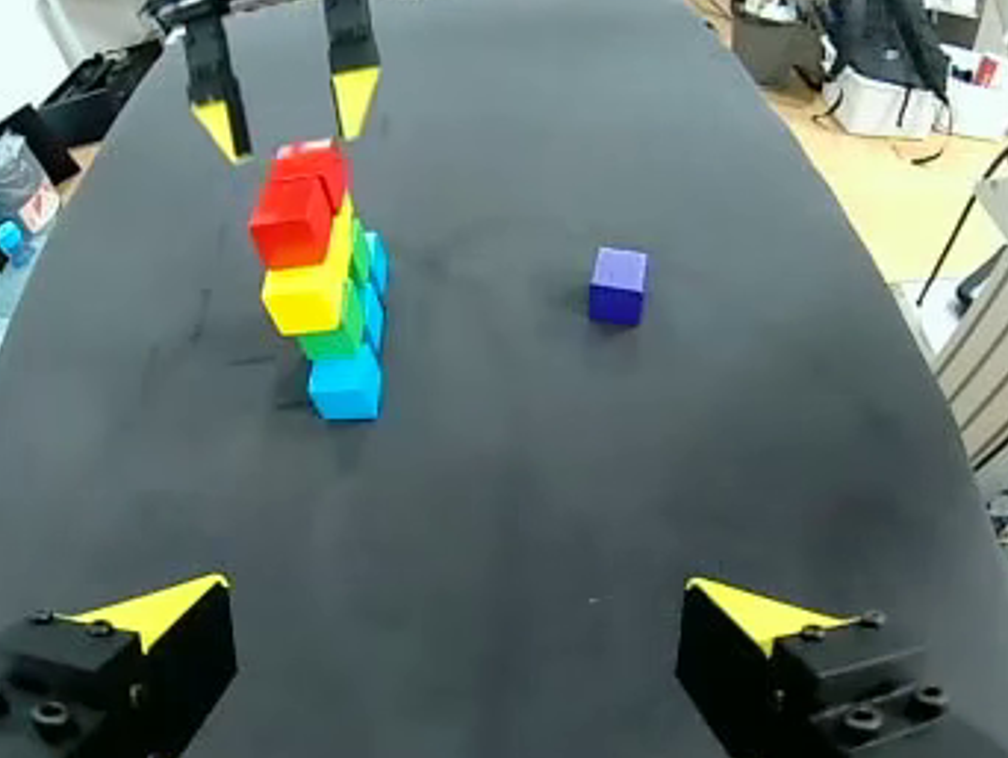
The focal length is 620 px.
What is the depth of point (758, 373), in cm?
32.0
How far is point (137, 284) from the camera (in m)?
0.441
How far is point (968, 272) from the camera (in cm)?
116.3
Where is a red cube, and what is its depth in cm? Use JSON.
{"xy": [290, 222], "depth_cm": 26.6}
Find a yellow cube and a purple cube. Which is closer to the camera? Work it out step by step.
Yellow cube: pixel (302, 296), depth ≈ 28.2 cm
Purple cube: pixel (617, 290), depth ≈ 33.1 cm
Compare the depths: 28.2 < 33.1
Closer to the camera: yellow cube
